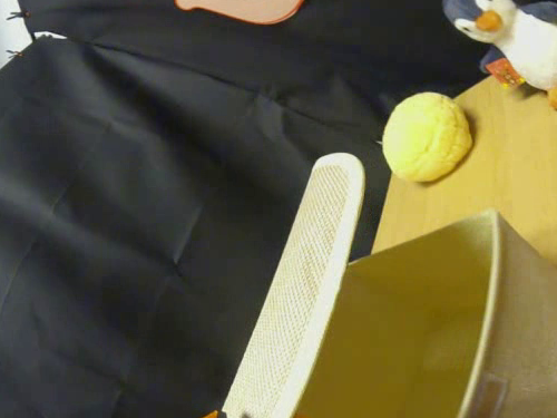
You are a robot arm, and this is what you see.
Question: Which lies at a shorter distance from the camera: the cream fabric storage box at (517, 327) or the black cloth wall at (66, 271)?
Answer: The cream fabric storage box.

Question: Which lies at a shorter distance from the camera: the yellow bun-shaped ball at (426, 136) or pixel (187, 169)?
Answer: The yellow bun-shaped ball at (426, 136).

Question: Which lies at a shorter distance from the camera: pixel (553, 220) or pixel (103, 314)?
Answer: Pixel (553, 220).

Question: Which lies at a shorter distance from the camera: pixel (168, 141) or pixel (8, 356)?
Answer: Pixel (8, 356).

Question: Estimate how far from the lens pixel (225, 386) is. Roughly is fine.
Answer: Approximately 0.82 m.

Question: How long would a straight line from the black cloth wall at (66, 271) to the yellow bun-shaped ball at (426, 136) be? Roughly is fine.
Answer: Approximately 0.89 m.

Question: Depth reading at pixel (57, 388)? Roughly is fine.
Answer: Approximately 0.68 m.

